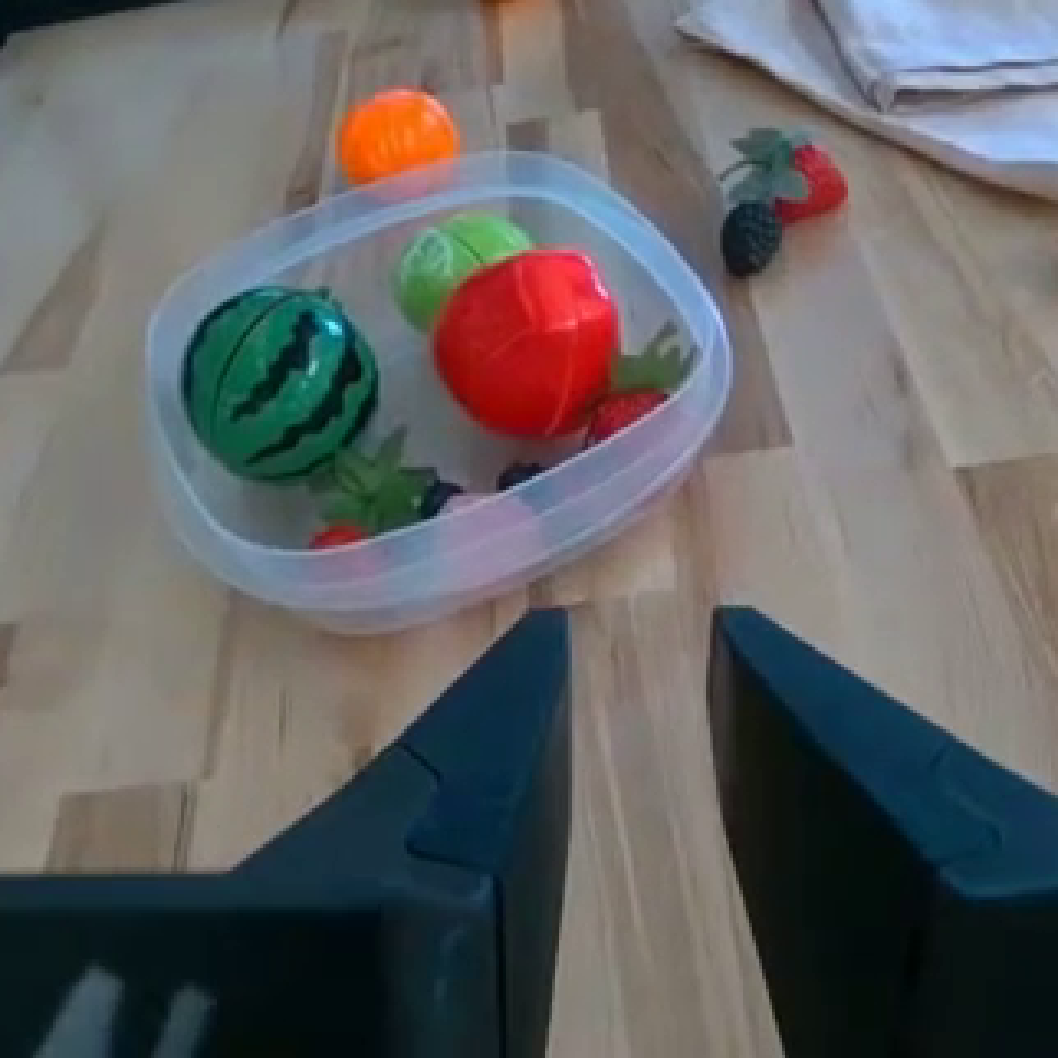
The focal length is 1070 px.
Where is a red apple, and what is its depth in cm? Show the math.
Position in the image: (527, 343)
Edge pixels: (432, 345), (619, 345)
Size in pixels = 619 − 432 = 187 px
Physical size ≈ 5.6 cm
Distance = focal length × physical size ÷ size in pixels = 1070 × 5.6 ÷ 187 = 32.0 cm
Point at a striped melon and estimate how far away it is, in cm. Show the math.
Position in the image: (280, 376)
Edge pixels: (209, 452), (346, 315)
Size in pixels = √((346 − 209)² + (452 − 315)²) = 194 px
Physical size ≈ 5.6 cm
Distance = focal length × physical size ÷ size in pixels = 1070 × 5.6 ÷ 194 = 30.9 cm
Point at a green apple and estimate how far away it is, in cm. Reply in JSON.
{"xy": [458, 264], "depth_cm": 34.9}
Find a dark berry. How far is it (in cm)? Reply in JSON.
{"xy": [750, 231], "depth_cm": 38.4}
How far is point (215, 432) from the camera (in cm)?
30.7
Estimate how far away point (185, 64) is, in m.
0.591
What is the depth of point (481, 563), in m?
0.271
